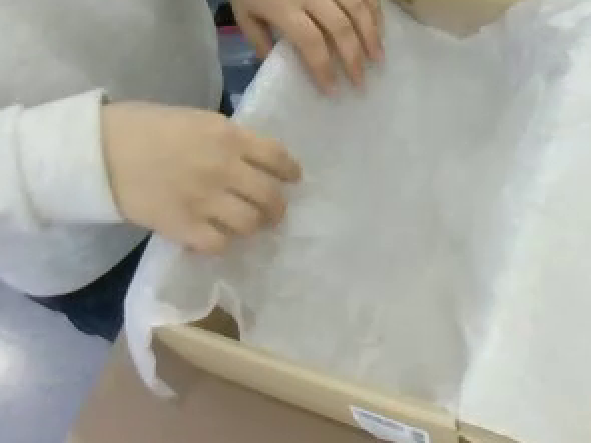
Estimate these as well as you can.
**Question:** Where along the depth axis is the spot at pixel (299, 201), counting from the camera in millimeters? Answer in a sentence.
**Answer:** Along the camera's viewing axis, the spot at pixel (299, 201) is 541 mm out.

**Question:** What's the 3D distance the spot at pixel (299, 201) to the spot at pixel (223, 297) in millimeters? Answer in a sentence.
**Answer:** The vector from the spot at pixel (299, 201) to the spot at pixel (223, 297) has a length of 91 mm.

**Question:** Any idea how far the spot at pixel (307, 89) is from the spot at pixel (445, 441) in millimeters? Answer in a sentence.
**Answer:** The vector from the spot at pixel (307, 89) to the spot at pixel (445, 441) has a length of 273 mm.

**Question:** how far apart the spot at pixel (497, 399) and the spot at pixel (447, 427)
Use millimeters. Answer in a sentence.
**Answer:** The distance of the spot at pixel (497, 399) from the spot at pixel (447, 427) is about 31 mm.

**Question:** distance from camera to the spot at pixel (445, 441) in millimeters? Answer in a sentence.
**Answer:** The estimated depth of the spot at pixel (445, 441) from the camera is 408 mm.

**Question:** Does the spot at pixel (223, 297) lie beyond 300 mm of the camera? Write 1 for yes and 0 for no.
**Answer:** 1

